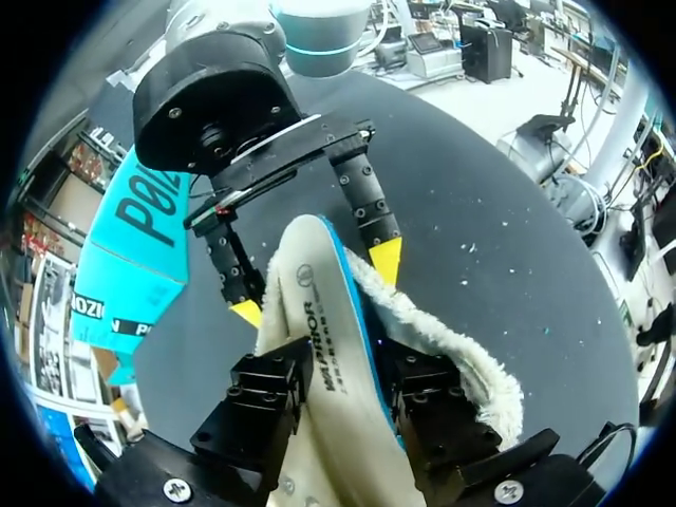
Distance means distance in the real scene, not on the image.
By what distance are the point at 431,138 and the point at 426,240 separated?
0.12m

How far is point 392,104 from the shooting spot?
0.767 feet

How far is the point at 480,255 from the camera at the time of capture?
0.14 metres

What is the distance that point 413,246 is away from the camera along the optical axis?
0.529ft

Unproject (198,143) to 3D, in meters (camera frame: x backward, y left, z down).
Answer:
(-0.074, 0.066, -0.053)

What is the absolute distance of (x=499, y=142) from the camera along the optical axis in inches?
25.07

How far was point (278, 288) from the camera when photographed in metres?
0.13

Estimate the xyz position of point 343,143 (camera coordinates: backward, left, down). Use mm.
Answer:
(-106, 0, -61)

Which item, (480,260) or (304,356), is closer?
(304,356)

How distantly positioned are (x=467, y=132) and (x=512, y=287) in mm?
165

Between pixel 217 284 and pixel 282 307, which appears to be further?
pixel 217 284

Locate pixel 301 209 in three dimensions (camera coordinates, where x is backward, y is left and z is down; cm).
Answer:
(-21.1, 4.1, -4.9)

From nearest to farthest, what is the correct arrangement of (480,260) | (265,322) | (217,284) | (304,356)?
(304,356) → (265,322) → (480,260) → (217,284)

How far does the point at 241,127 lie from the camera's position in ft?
0.27

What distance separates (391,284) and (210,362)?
0.21 meters

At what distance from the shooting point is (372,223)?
11.8cm

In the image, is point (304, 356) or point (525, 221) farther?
point (525, 221)

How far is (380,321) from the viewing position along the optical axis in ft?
0.36

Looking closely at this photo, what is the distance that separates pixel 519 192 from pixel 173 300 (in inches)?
16.52

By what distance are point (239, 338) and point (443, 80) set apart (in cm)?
208.2

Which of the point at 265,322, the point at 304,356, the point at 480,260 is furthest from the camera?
the point at 480,260

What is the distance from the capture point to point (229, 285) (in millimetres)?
130

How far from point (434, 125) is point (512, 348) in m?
0.23
